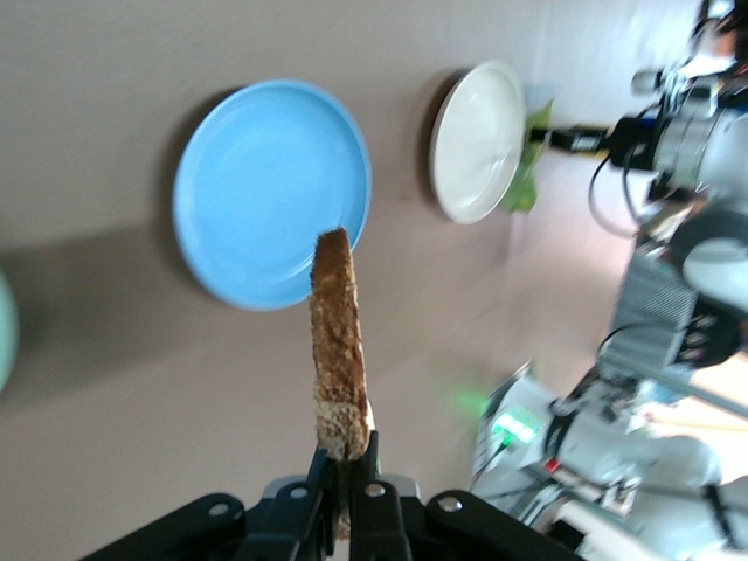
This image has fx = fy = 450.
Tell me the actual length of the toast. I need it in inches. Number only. 2.9
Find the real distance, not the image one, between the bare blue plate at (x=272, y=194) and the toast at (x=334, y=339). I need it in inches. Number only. 12.4
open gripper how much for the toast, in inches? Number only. 0.6
